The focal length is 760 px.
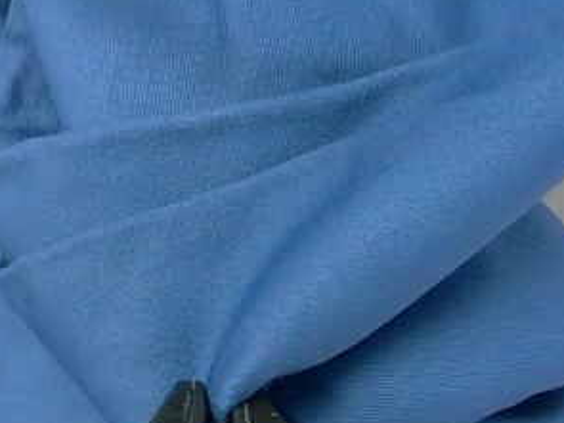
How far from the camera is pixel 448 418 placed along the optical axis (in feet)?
0.503

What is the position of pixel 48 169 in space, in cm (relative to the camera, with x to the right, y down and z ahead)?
(-5.0, -0.9, 16.3)

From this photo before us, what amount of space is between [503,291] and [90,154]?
9.4cm

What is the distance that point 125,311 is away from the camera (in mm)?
151

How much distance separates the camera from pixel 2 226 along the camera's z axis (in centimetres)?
17.1

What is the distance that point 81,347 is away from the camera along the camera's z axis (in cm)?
15.4

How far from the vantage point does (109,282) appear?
0.153 metres

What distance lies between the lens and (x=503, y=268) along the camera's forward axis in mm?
171

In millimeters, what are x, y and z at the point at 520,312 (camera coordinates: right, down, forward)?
(51, 22, 165)

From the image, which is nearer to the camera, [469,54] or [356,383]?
[356,383]

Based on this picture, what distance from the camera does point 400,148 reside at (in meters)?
0.154

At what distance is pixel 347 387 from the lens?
14.7 centimetres

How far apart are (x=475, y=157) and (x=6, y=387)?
131 millimetres

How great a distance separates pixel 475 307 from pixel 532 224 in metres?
0.031

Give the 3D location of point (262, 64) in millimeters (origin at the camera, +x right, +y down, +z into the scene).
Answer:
(-4, -31, 170)

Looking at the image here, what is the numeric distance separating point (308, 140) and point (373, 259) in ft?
0.124

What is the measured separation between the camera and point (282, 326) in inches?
5.16

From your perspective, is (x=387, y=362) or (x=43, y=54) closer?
(x=387, y=362)

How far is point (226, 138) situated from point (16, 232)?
0.174 ft

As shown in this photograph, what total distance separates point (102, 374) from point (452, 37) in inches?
4.27
